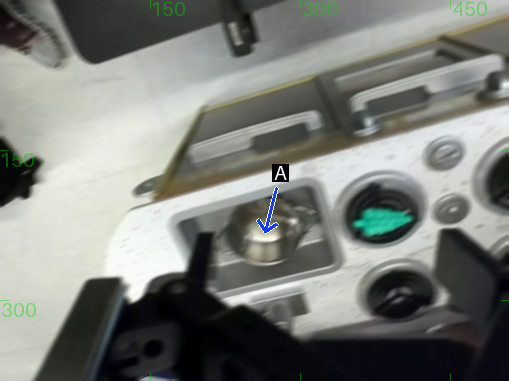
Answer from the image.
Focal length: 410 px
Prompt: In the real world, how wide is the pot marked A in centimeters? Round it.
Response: 13

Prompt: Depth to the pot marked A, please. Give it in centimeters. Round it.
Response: 68

